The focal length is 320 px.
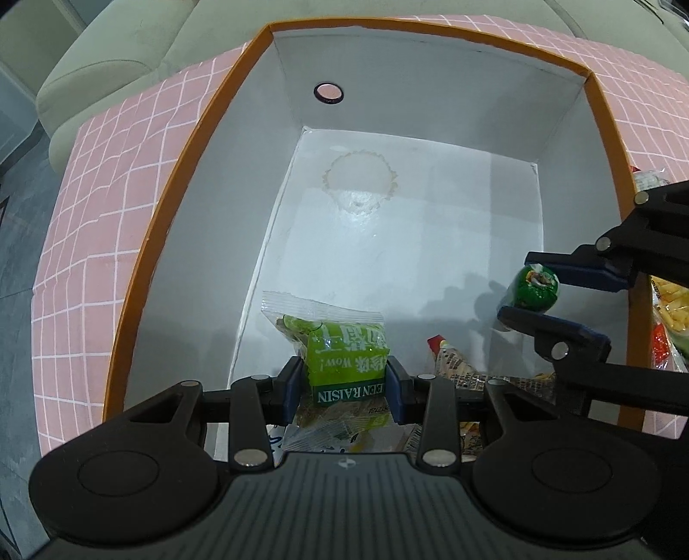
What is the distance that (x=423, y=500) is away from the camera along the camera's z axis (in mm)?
46

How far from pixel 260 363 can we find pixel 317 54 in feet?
0.710

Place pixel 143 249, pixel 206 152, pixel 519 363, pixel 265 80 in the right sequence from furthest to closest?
pixel 519 363
pixel 265 80
pixel 206 152
pixel 143 249

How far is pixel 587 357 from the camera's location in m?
0.083

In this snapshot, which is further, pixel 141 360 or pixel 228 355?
pixel 228 355

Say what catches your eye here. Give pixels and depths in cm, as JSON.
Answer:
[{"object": "orange-rimmed box", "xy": [267, 38], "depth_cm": 15.5}, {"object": "green raisin packet", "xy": [344, 357], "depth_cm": 13.4}]

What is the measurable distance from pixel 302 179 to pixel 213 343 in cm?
14.1

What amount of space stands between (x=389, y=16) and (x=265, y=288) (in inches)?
15.33

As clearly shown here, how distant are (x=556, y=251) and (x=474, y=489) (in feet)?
0.640

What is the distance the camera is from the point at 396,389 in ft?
0.364

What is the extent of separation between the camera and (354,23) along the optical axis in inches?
5.77

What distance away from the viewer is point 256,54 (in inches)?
5.98

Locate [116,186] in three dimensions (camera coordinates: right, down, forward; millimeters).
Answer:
(-247, -108, 266)

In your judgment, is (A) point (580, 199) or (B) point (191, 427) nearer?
(B) point (191, 427)

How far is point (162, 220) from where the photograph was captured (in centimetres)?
12.1

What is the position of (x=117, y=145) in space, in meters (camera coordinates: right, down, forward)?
(-0.281, -0.174, 0.291)

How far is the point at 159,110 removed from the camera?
0.296m

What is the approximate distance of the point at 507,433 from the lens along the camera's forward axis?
63mm
